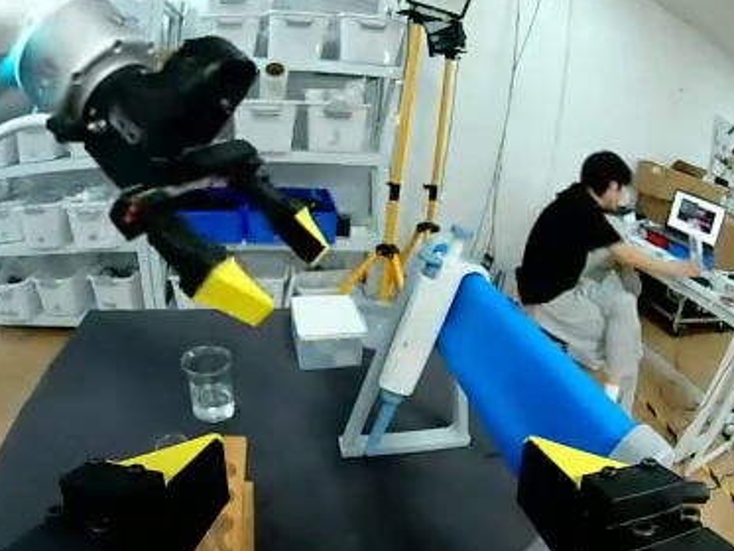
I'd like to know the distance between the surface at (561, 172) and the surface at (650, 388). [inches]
Approx. 62.2 in.
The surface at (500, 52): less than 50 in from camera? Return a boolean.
False
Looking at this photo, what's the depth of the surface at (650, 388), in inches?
Approx. 74.2 in.
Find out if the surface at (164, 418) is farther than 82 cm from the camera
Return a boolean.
False
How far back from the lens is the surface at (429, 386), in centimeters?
Approx. 60.3 cm.
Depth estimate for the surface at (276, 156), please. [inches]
Approx. 69.0 in.
